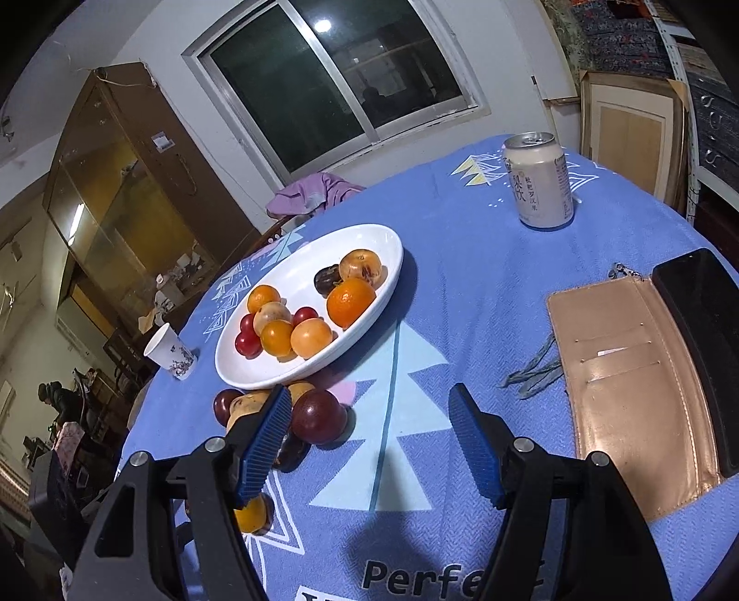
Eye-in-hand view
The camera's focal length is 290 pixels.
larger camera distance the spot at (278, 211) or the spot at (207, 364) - the spot at (278, 211)
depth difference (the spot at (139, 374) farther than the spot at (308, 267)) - 111.3 cm
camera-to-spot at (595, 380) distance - 12.3 cm
